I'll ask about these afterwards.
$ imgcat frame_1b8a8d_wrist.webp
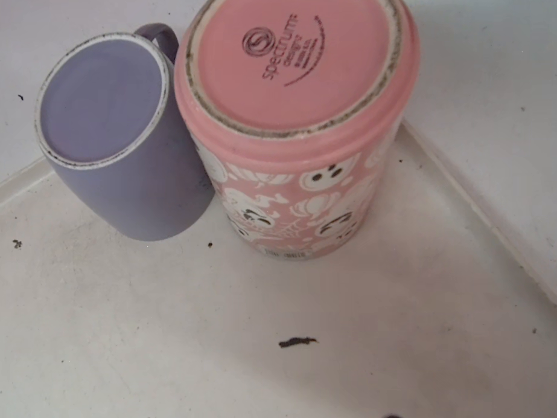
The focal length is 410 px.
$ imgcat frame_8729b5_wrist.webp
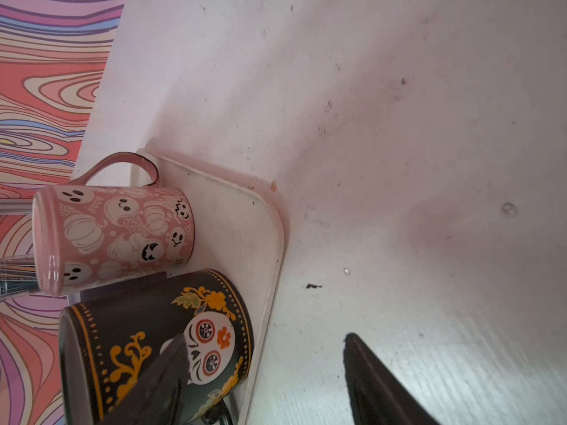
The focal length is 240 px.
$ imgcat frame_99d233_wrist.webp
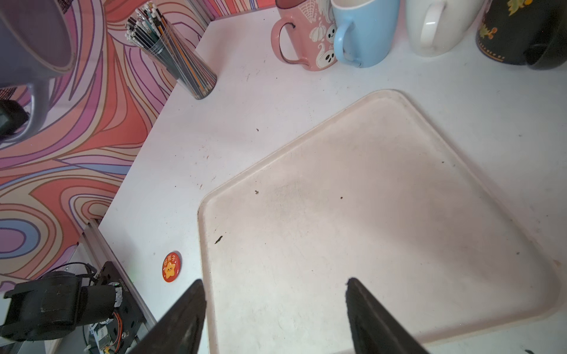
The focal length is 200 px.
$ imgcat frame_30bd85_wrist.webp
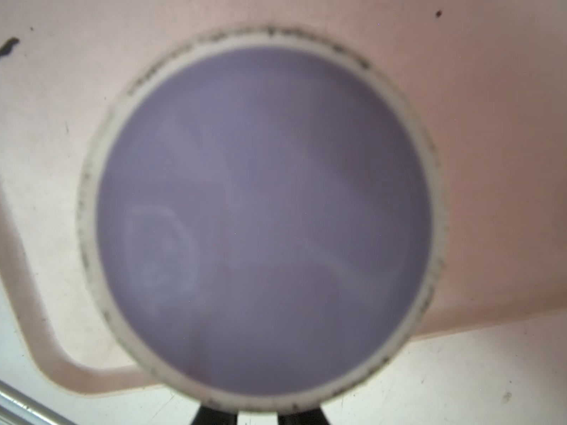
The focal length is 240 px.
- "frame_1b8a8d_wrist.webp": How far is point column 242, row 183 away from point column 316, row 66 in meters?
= 0.046
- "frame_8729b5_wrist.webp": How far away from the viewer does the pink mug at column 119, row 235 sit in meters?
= 0.184
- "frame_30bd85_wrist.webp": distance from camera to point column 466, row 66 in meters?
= 0.133
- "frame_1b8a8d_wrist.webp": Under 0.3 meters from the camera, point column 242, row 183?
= yes
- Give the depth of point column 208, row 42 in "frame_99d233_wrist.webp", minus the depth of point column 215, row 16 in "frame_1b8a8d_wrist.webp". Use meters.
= 0.478
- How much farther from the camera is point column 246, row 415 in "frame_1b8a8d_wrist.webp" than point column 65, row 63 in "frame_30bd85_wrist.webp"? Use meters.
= 0.109
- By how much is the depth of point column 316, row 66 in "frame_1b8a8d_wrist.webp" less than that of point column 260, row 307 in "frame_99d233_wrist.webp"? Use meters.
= 0.127
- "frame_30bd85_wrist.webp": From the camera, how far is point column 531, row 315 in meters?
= 0.158
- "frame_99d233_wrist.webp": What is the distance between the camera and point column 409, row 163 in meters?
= 0.246
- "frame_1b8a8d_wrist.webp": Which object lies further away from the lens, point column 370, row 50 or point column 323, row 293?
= point column 323, row 293
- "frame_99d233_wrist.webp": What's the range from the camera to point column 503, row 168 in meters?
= 0.206
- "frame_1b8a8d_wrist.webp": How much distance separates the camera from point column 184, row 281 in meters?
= 0.240
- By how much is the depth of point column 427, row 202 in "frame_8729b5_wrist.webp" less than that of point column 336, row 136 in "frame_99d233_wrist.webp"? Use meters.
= 0.181
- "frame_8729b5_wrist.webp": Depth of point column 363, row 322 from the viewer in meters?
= 0.146
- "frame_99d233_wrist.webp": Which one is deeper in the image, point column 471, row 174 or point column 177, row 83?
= point column 177, row 83
